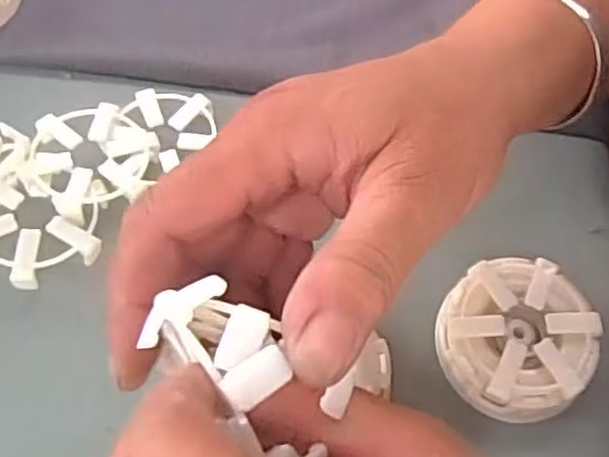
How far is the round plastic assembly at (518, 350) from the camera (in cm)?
28.1
